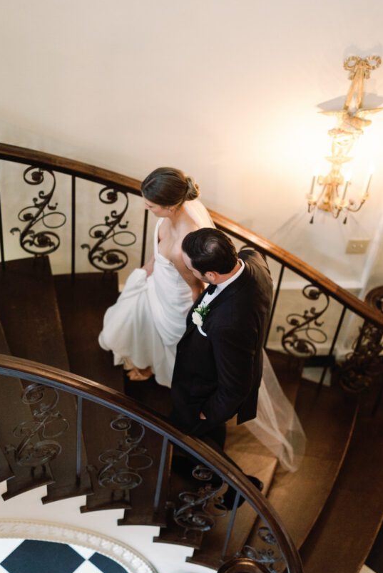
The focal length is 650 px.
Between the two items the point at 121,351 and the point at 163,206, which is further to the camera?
the point at 121,351

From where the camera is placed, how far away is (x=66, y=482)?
3.10m

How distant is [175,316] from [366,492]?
1748mm

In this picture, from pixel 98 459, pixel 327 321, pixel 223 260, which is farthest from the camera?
pixel 327 321

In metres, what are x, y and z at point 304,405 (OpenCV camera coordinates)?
(0.76, 0.80, 4.36)

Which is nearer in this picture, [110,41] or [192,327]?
[192,327]

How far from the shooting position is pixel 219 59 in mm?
3771

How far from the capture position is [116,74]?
3741mm

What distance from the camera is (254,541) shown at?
11.7 ft

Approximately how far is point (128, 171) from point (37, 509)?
2.07 meters

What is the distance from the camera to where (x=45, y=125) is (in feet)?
12.7

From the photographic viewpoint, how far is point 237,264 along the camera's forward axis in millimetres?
2784

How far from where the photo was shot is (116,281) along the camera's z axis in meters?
4.28

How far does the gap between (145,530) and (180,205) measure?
67.3 inches

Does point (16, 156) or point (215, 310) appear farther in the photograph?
point (16, 156)

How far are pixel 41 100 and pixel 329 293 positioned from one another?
2.06m

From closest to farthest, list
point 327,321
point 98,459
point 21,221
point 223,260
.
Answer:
point 223,260 < point 98,459 < point 21,221 < point 327,321

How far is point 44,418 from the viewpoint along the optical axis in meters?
2.84

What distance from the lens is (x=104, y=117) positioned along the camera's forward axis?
3894 mm

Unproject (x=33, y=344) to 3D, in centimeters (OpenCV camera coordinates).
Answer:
(-89, 33, 364)

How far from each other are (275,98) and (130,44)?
94cm

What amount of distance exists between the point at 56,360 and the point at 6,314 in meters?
0.46

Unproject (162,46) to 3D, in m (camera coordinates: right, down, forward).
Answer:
(-0.16, -1.34, 3.67)
